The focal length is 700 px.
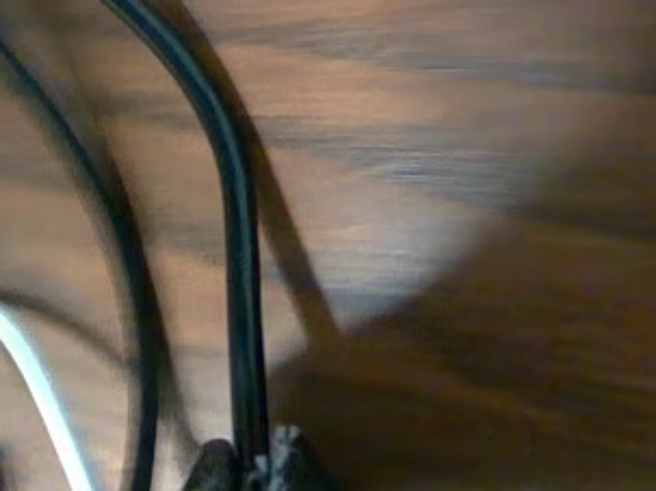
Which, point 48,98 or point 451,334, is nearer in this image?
point 451,334

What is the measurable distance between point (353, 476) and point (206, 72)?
0.057 m

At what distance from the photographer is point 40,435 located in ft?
0.401

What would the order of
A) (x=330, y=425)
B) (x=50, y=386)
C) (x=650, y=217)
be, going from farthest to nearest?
(x=50, y=386) > (x=330, y=425) > (x=650, y=217)

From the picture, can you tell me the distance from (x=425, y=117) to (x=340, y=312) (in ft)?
0.086

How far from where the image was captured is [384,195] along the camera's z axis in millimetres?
85

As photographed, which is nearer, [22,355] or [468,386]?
[468,386]

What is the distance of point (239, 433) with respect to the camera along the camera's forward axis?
91 mm

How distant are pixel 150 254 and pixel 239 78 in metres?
0.030

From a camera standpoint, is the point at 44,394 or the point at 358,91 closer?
the point at 358,91

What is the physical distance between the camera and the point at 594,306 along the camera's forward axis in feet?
0.250

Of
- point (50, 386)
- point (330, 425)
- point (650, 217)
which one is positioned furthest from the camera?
point (50, 386)

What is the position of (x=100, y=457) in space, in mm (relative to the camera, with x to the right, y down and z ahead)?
(-39, 36, 116)

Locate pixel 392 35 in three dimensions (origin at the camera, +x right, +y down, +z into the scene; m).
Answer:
(0.007, -0.024, 0.082)

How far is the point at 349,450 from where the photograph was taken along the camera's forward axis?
9.3 centimetres

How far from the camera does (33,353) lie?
0.393 ft

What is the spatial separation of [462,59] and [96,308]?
0.068 m

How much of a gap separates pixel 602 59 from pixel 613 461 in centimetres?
4.2

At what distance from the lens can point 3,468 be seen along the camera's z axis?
12.9 centimetres

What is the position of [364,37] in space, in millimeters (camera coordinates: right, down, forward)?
(4, -24, 83)

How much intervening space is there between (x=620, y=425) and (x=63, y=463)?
91 mm

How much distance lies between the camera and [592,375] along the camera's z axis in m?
0.078

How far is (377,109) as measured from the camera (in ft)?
0.275
